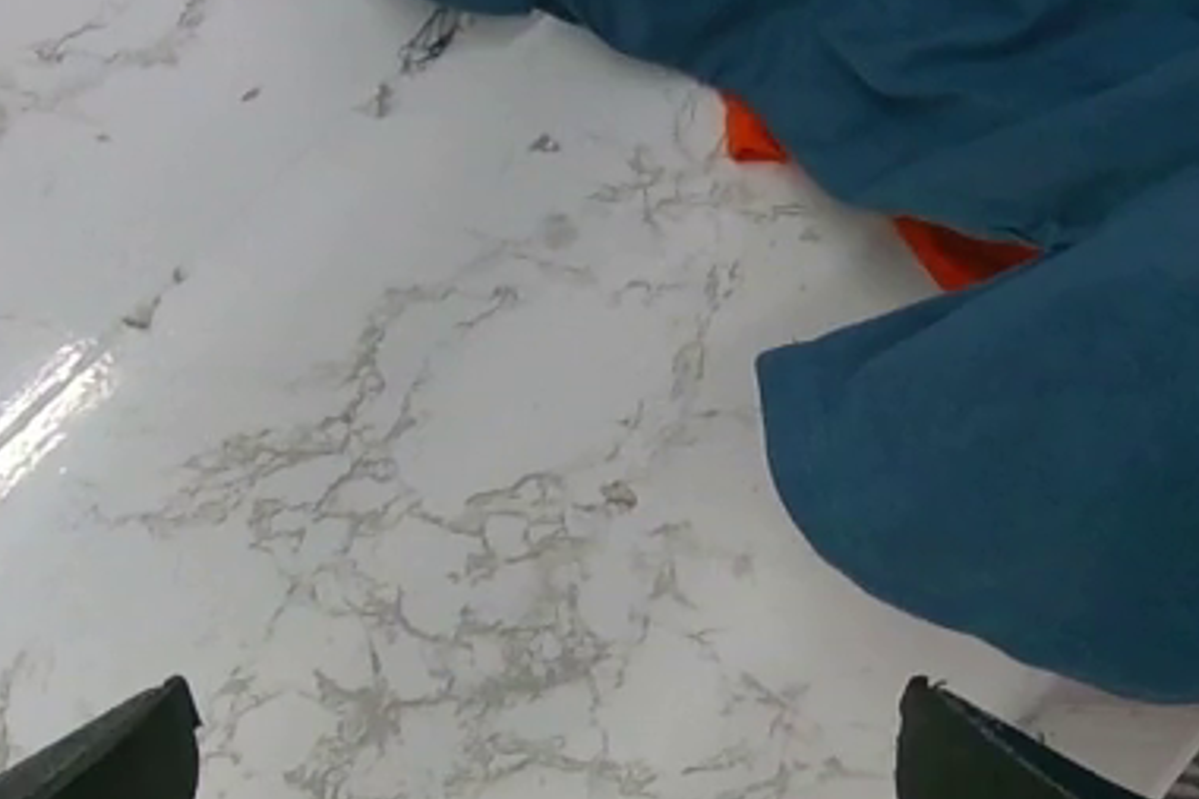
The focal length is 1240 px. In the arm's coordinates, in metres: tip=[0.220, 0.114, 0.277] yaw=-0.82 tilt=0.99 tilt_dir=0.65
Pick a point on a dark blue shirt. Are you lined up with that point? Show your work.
Dark blue shirt: pixel (1071, 71)
Spot straight below the gripper: (423, 699)
Offset right in the image ≈ 0.183 m
Offset up in the image ≈ 0.183 m
Image right, in the arm's axes = (cos(yaw), sin(yaw)) = (cos(-0.82), sin(-0.82)) = (0.682, -0.731)
Image up, in the arm's axes = (-sin(yaw), cos(yaw)) = (0.731, 0.682)
Move = offset right × image right + offset up × image up = 0.183 × (0.682, -0.731) + 0.183 × (0.731, 0.682) = (0.259, -0.009) m
Goal = tip + move = (0.220, 0.114) + (0.259, -0.009) = (0.479, 0.105) m
Length of the move = √(0.259² + (-0.009)²) = 0.259 m
Lined up (within 0.02 m)? 0.259 ≥ 0.02, so no
